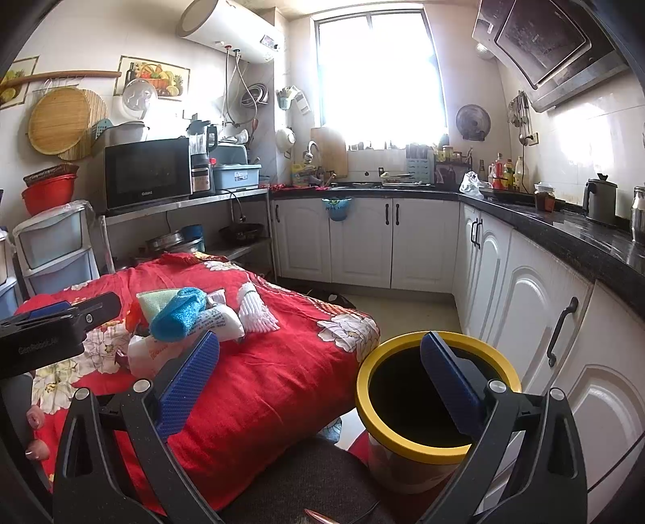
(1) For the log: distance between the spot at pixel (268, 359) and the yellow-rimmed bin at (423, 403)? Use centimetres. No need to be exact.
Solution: 38
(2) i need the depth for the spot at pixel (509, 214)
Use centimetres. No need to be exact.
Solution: 47
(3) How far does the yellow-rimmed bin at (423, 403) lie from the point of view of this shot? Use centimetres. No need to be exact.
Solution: 45
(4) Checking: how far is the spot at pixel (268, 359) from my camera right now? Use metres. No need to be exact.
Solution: 0.31
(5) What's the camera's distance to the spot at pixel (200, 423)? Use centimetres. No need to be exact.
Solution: 20
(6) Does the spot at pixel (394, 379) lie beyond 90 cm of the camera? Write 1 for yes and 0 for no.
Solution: 0
